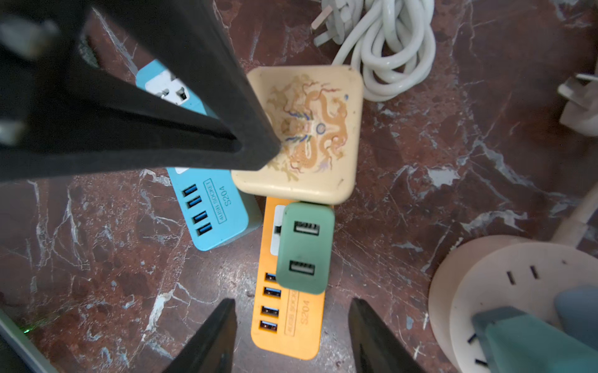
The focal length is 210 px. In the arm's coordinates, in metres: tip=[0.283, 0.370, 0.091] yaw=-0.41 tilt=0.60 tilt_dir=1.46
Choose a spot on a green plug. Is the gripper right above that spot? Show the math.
Green plug: at (306, 247)
Spot straight below the gripper: (312, 263)
Offset right in the picture ≈ 0.005 m (as if seen from straight overhead; perspective puts the point's pixel left of the landing spot)
Offset up in the picture ≈ 0.024 m
Picture right, in the arm's axes = (cos(yaw), sin(yaw)) = (cos(-0.41), sin(-0.41)) = (0.917, -0.399)
Picture up, in the arm's axes = (-sin(yaw), cos(yaw)) = (0.399, 0.917)
Move = offset right × picture right + offset up × picture up = 0.005 × (0.917, -0.399) + 0.024 × (0.399, 0.917) = (0.014, 0.020) m
New position = tip + move = (0.283, 0.370) + (0.014, 0.020) = (0.297, 0.390) m
Length of the move = √(0.014² + 0.020²) = 0.024 m
Lined up (within 0.02 m)? 0.024 ≥ 0.02, so no
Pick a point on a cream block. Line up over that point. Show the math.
Cream block: at (310, 128)
Spot straight below the gripper: (312, 263)
Offset right in the picture ≈ 0.009 m
Offset up in the picture ≈ 0.073 m
Picture right, in the arm's axes = (cos(yaw), sin(yaw)) = (cos(-0.41), sin(-0.41)) = (0.917, -0.399)
Picture up, in the arm's axes = (-sin(yaw), cos(yaw)) = (0.399, 0.917)
Move = offset right × picture right + offset up × picture up = 0.009 × (0.917, -0.399) + 0.073 × (0.399, 0.917) = (0.037, 0.063) m
New position = tip + move = (0.283, 0.370) + (0.037, 0.063) = (0.320, 0.433) m
Length of the move = √(0.037² + 0.063²) = 0.073 m
Lined up already (within 0.02 m)? 0.073 ≥ 0.02, so no
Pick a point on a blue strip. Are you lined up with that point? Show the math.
Blue strip: at (210, 209)
Spot straight below the gripper: (312, 263)
Offset right in the picture ≈ -0.075 m
Offset up in the picture ≈ 0.040 m
Picture right, in the arm's axes = (cos(yaw), sin(yaw)) = (cos(-0.41), sin(-0.41)) = (0.917, -0.399)
Picture up, in the arm's axes = (-sin(yaw), cos(yaw)) = (0.399, 0.917)
Move = offset right × picture right + offset up × picture up = -0.075 × (0.917, -0.399) + 0.040 × (0.399, 0.917) = (-0.053, 0.067) m
New position = tip + move = (0.283, 0.370) + (-0.053, 0.067) = (0.230, 0.437) m
Length of the move = √((-0.053)² + 0.067²) = 0.085 m
Lined up (within 0.02 m)? 0.085 ≥ 0.02, so no
